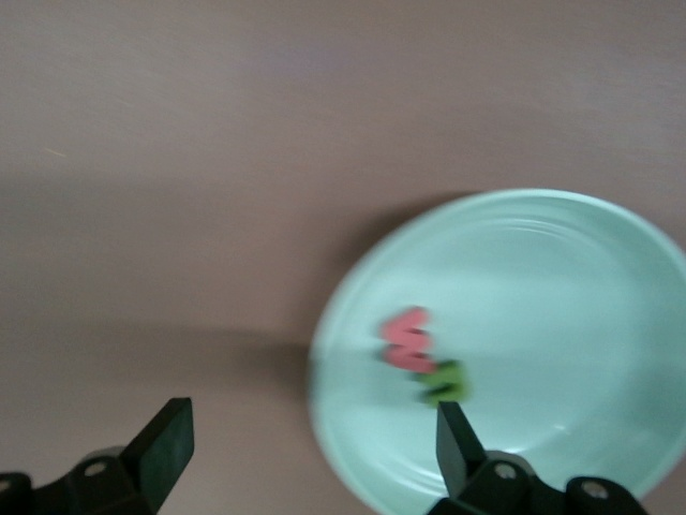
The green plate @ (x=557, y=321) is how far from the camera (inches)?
approx. 9 inches
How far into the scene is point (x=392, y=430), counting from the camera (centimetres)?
approx. 23 centimetres
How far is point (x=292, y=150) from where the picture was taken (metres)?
approx. 0.20 metres
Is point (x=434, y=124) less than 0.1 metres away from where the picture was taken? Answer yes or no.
no
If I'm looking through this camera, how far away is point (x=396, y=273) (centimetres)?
approx. 21 centimetres
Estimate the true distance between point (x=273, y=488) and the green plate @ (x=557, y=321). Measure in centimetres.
approx. 19 centimetres
